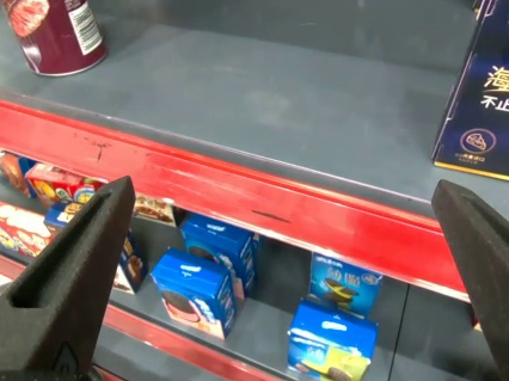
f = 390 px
Is the pixel column number of the red can @ (51, 19) higher than that of the image's centre column?
no
Splitting the photo down the middle, which half would be safe to throw away if the red can @ (51, 19) is needed, left or right?
right
